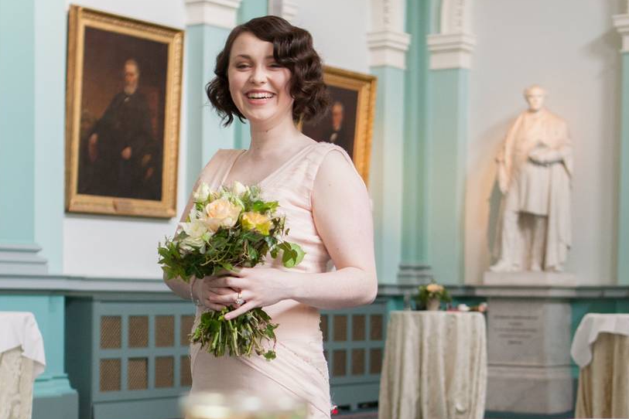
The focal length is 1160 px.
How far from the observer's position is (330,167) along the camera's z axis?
2.51 metres

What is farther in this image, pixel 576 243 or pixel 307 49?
pixel 576 243

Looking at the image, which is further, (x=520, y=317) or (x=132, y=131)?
(x=520, y=317)

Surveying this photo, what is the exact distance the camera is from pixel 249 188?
92.8 inches

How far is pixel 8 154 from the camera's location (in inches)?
343

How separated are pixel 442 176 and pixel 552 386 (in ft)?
8.89

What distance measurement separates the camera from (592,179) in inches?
465

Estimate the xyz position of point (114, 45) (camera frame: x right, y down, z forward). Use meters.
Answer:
(-1.66, -1.36, 9.57)

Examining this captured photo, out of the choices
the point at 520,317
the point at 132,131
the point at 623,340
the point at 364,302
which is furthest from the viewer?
the point at 520,317

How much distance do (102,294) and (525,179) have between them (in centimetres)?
453

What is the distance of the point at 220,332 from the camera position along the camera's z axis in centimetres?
236

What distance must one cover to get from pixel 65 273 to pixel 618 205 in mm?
5535

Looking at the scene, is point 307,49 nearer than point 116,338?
Yes

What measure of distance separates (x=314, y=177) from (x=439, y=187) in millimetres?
10360

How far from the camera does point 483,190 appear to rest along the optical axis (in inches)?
496

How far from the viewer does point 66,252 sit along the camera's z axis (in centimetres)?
934

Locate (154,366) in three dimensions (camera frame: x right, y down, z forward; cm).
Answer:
(-131, 128, 943)

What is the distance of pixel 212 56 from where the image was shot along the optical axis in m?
10.3

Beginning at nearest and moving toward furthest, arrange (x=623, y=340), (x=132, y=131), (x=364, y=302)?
(x=364, y=302) < (x=623, y=340) < (x=132, y=131)

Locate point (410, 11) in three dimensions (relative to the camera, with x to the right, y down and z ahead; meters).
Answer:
(1.06, -2.18, 12.78)

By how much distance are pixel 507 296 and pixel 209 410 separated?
421 inches

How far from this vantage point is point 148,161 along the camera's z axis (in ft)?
32.6

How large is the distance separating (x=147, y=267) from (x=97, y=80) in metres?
1.67
